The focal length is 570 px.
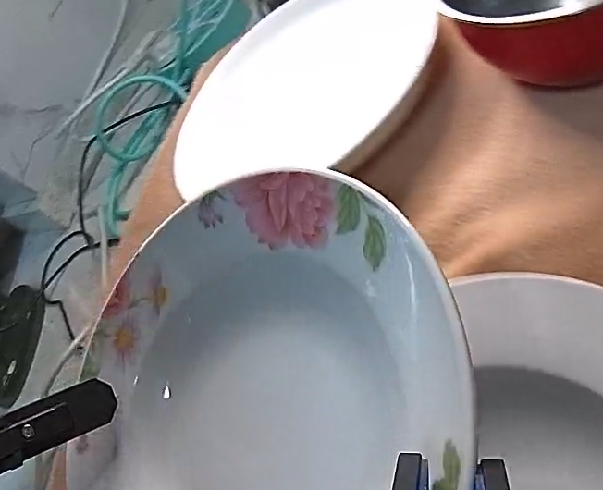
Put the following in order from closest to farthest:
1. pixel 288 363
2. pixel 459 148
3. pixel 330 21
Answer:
pixel 288 363
pixel 459 148
pixel 330 21

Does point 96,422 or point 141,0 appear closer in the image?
point 96,422

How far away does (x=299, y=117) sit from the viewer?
13.25 inches

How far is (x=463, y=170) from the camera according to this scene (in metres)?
0.240

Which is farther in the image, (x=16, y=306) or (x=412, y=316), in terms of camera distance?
(x=16, y=306)

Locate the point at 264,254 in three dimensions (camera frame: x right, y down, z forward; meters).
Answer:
(-0.013, 0.003, 0.193)

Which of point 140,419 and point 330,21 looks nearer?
point 140,419

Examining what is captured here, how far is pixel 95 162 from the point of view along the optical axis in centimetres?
61.5

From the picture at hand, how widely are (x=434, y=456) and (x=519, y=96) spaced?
0.182 metres

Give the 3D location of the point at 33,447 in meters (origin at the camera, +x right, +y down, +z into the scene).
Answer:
(-0.102, 0.068, 0.184)

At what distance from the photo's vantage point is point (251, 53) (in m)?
0.375

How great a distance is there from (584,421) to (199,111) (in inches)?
11.92

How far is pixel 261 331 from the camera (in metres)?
0.193

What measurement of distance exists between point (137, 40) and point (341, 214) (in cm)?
58.3

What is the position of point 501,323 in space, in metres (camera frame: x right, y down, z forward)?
(0.063, 0.024, 0.173)

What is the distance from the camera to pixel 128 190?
528mm

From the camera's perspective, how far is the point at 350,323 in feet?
0.540

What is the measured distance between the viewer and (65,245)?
1.905 feet

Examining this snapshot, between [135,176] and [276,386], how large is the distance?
0.400 meters

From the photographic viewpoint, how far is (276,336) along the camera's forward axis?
0.616 feet

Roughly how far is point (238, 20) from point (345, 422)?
471 millimetres

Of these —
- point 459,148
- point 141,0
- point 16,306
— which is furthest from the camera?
point 141,0

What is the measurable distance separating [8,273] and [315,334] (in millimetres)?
632
